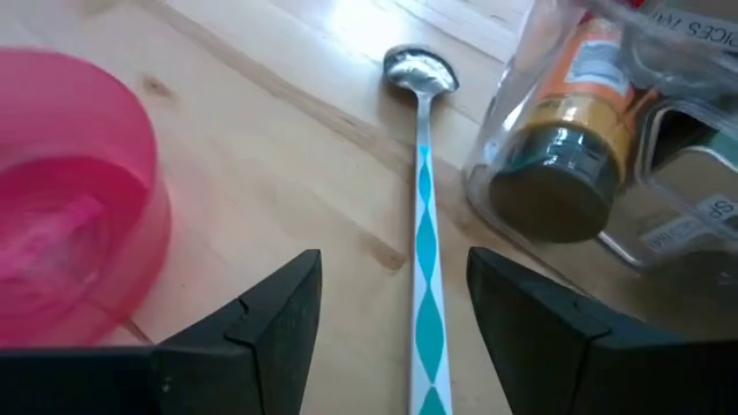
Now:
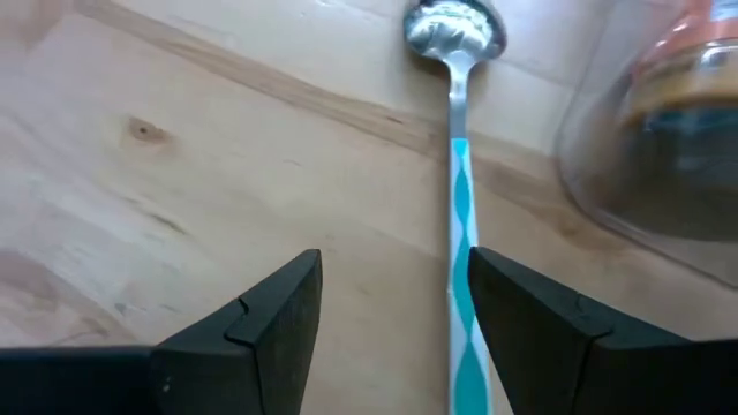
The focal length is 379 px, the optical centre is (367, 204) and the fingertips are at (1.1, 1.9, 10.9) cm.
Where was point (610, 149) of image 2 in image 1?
[499, 162]
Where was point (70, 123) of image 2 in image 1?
[98, 67]
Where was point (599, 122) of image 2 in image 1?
[496, 146]
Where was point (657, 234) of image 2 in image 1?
[529, 237]
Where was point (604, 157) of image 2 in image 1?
[498, 170]
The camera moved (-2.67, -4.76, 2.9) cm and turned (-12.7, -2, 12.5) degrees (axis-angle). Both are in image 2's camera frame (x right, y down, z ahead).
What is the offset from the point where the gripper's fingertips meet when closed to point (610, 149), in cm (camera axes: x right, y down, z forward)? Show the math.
In image 1: (499, 162)
Lens distortion: small
Corrected for the turn = (499, 162) rotated by (12.7, 2, -12.5) degrees = (500, 41)
Parallax in x = 500 − 610 = -110 px
Pixels from centre = 500 − 367 = 133 px
Depth = (focal length × move right − pixels from centre × move ahead) ÷ parallax = (379 × (-2.67) − 133 × 2.9) ÷ (-110) = (-1011.93 − 385.7) ÷ (-110) = -1397.63 ÷ (-110) = 12.7 cm
Right of the camera ≈ 8.3 cm
Down from the camera ≈ -1.9 cm
From the fingertips = (right, down, depth) − fingertips = (8.3, -1.9, 12.7) − (1.1, 1.9, 10.9) = (7.2, -3.8, 1.8) cm
Between the fingers? no
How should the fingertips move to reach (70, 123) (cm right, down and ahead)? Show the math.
In image 1: (98, 67)
Lens distortion: small
Corrected for the turn = (98, 67) rotated by (12.7, 2, -12.5) degrees = (60, 36)
Parallax in y = 36 − 123 = -87 px
Pixels from centre = 36 − 204 = -168 px
Depth = (focal length × move down − pixels from centre × move ahead) ÷ parallax = (379 × (-4.76) − (-168) × 2.9) ÷ (-87) = (-1804.04 − (-487.2)) ÷ (-87) = -1316.84 ÷ (-87) = 15.1 cm
Right of the camera ≈ -12.0 cm
Down from the camera ≈ -3.3 cm
From the fingertips = (right, down, depth) − fingertips = (-12.0, -3.3, 15.1) − (1.1, 1.9, 10.9) = (-13.1, -5.2, 4.2) cm
Between the fingers? no
